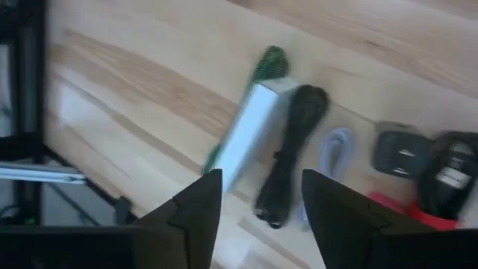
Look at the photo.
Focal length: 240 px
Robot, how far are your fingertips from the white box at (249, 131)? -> 5.8 centimeters away.
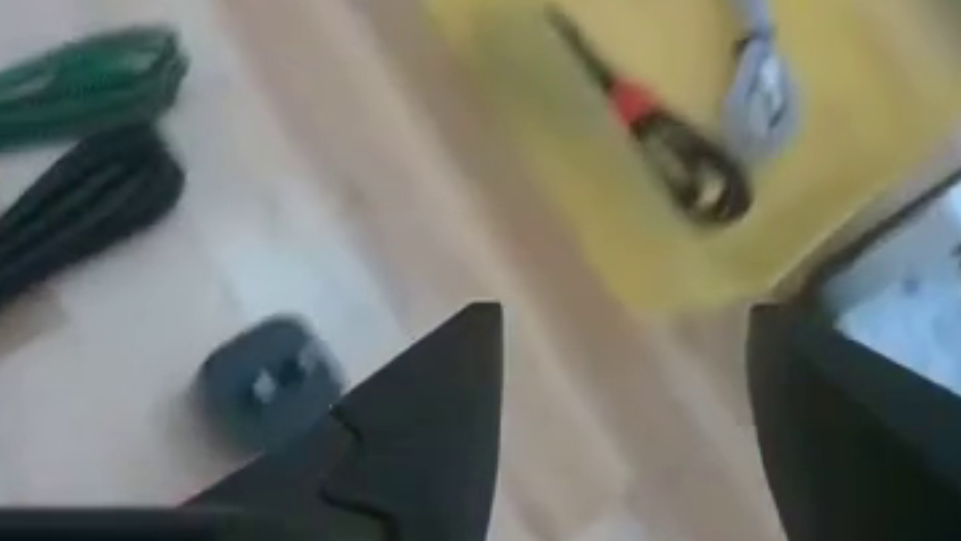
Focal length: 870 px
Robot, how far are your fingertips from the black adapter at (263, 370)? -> 16.0 centimeters away.
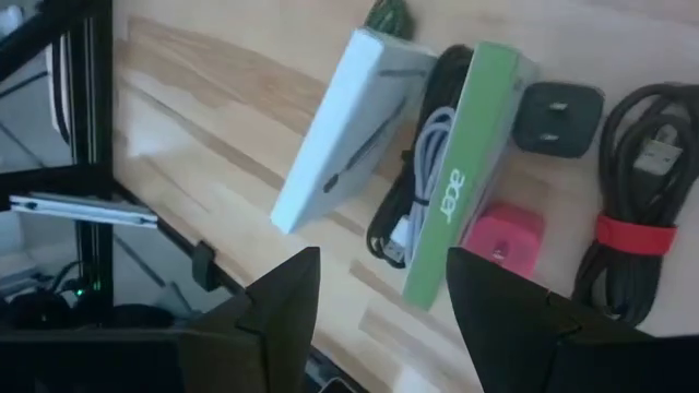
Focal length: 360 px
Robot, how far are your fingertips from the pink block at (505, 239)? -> 9.9 centimeters away.
